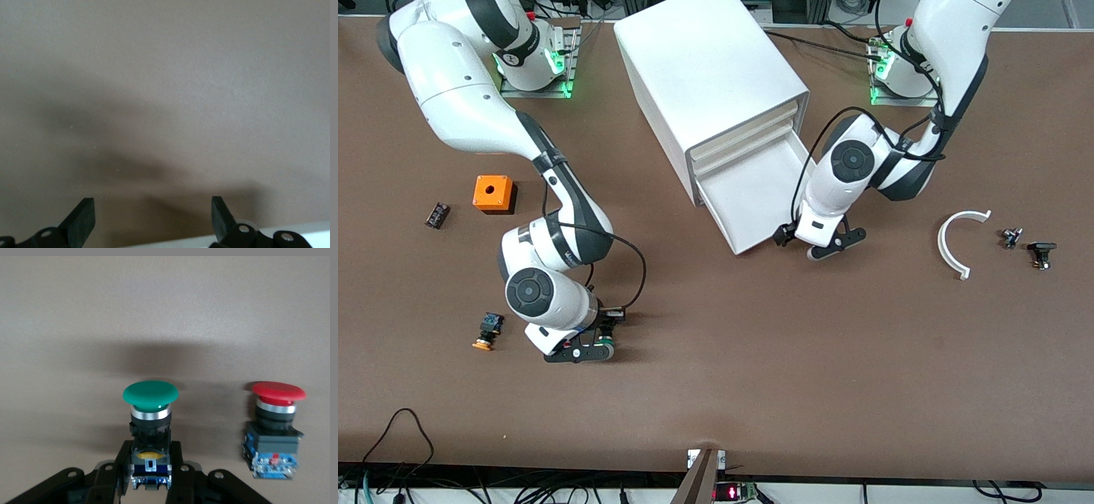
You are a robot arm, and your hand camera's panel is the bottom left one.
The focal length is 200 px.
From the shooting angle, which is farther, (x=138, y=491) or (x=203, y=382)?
(x=138, y=491)

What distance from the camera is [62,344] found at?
0.599ft

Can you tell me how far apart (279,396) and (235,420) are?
4.8 cm

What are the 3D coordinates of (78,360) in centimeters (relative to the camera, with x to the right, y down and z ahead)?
(-8.1, -1.9, 18.5)

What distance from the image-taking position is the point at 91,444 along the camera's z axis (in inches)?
7.87

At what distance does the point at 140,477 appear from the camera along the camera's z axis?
0.464 ft

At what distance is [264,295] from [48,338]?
0.195 meters

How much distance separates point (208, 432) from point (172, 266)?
0.151 m

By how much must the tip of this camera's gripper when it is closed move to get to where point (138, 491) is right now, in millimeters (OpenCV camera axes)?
(-18, 56, 43)

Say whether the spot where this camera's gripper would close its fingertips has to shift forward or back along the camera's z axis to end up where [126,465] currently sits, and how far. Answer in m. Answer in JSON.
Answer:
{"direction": "back", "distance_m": 0.033}

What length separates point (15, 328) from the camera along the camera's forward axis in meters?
0.182

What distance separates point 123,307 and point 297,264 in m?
0.148

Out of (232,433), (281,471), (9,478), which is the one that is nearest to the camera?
(281,471)

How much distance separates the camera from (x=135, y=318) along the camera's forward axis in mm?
175

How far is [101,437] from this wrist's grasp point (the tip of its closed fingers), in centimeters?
6.4

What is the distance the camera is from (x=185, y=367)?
181 mm

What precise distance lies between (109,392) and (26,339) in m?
0.091

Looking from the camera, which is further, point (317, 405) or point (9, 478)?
point (9, 478)

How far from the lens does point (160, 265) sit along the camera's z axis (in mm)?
166

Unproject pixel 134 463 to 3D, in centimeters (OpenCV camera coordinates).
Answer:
(-2.3, 5.9, 14.0)

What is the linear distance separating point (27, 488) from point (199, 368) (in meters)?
0.222

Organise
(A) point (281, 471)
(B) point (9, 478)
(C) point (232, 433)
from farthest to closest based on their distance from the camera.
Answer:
(B) point (9, 478), (C) point (232, 433), (A) point (281, 471)

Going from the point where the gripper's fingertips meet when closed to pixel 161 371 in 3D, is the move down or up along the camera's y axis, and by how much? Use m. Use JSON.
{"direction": "up", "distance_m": 0.068}

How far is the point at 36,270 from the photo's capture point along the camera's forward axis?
0.172m

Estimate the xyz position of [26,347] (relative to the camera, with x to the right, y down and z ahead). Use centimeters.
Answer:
(-13.1, -3.1, 18.5)

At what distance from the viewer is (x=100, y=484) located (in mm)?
102

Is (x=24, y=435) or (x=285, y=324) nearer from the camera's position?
(x=285, y=324)
